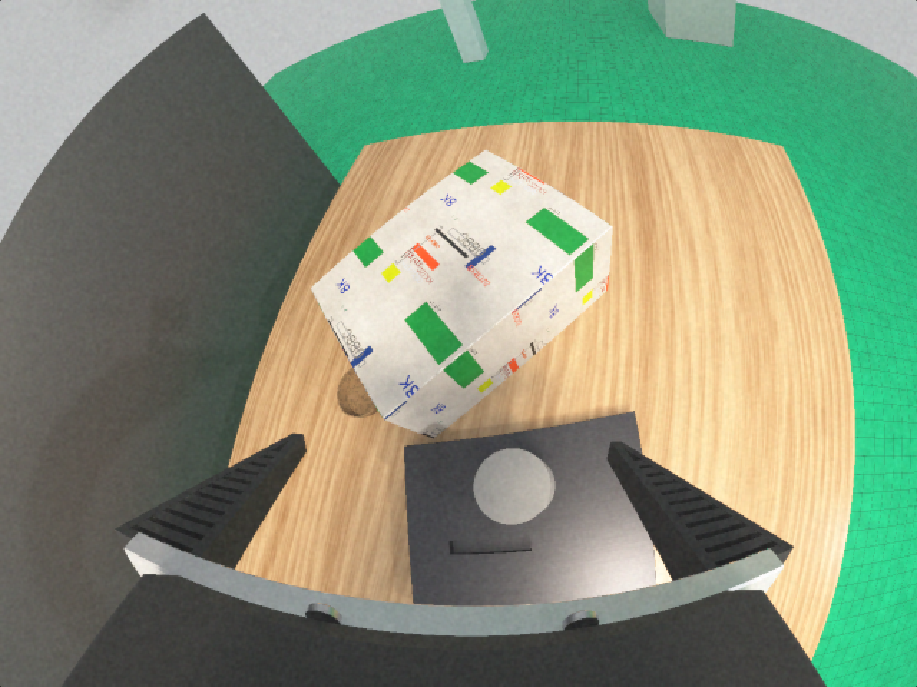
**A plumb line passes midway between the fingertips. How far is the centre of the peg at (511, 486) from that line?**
0.012 m

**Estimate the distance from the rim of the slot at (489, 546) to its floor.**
0.009 m

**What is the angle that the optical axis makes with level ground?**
61 deg

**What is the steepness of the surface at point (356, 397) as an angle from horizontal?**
2 deg

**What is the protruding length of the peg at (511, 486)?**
0.059 m

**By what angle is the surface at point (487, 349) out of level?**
90 deg

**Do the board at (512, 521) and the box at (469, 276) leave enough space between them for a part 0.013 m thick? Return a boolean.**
false

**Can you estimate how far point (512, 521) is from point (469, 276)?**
0.172 m

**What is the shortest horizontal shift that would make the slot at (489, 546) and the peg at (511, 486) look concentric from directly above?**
0.057 m

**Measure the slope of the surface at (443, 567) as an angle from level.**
0 deg

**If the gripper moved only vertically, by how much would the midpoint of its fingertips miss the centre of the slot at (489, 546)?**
0.069 m

